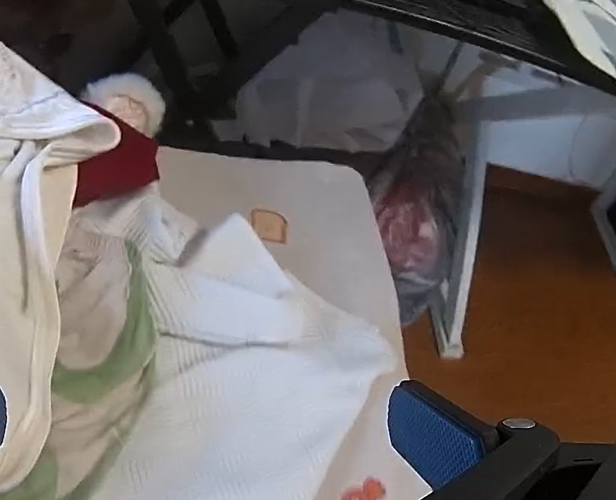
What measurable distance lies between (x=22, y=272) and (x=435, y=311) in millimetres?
1030

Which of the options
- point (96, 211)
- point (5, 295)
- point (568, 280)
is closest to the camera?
point (5, 295)

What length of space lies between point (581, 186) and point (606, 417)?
2.548 feet

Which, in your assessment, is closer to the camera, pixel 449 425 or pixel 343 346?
pixel 449 425

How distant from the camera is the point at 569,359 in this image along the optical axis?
4.735 feet

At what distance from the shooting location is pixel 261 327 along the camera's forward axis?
0.54m

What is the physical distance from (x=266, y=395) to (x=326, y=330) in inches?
3.82

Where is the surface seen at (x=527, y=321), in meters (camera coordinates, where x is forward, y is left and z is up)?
(1.467, -0.574, -0.181)

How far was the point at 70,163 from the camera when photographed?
0.49 meters

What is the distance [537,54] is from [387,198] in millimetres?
482

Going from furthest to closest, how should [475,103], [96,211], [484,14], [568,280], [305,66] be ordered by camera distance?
[568,280] > [475,103] > [305,66] > [484,14] > [96,211]

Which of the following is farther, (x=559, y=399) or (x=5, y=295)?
(x=559, y=399)

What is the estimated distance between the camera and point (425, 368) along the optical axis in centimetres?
126.5

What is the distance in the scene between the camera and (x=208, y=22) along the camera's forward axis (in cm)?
111.5

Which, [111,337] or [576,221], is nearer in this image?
[111,337]

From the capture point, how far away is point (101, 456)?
16.98 inches

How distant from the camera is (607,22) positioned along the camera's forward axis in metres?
0.82

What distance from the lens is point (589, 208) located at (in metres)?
1.88

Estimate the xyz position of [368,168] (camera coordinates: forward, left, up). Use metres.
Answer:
(1.110, -0.115, 0.151)

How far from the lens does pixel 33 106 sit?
502 millimetres

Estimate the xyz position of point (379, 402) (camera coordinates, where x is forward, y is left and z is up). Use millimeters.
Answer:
(567, -72, -146)

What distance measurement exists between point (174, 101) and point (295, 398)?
45.1cm

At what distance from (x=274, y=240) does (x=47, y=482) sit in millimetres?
352
